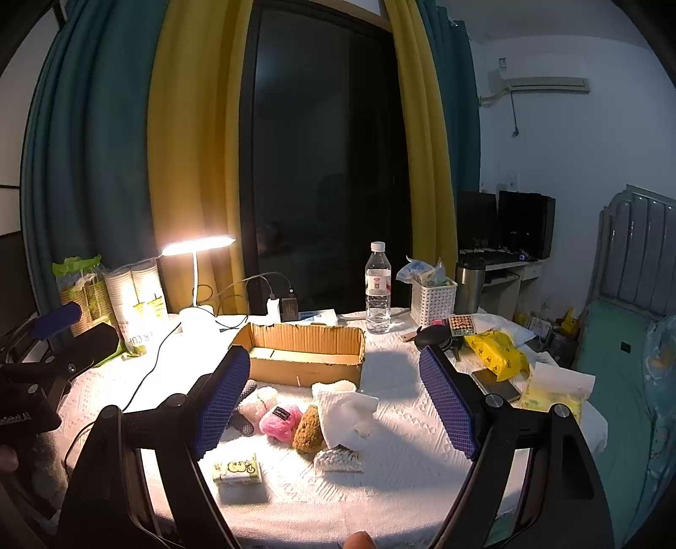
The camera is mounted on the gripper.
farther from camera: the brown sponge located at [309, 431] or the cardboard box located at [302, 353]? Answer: cardboard box
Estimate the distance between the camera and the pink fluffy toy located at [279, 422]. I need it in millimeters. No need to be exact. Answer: 335
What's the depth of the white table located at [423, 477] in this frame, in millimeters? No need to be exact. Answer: 251
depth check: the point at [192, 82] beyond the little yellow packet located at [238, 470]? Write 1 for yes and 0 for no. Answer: 1
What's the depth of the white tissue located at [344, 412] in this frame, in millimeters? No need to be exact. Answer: 301
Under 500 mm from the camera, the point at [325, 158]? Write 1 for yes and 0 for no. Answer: 0
